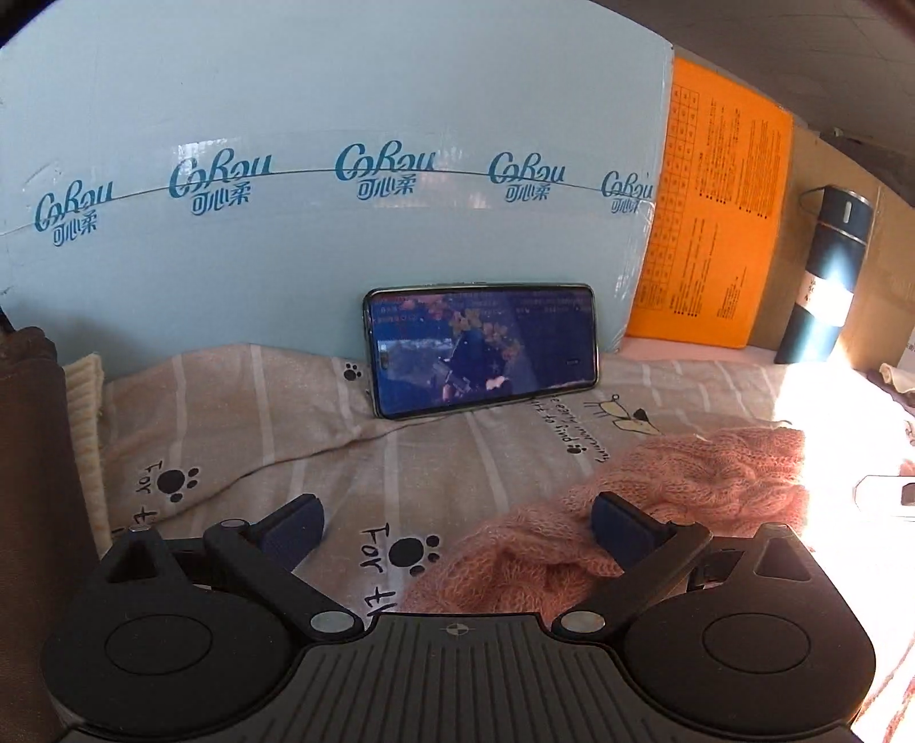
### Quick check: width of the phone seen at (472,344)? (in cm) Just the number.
7.3

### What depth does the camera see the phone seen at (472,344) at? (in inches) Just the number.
9.9

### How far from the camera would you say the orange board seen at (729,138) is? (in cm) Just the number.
29.3

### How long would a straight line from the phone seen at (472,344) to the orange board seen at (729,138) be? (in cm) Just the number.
33.5

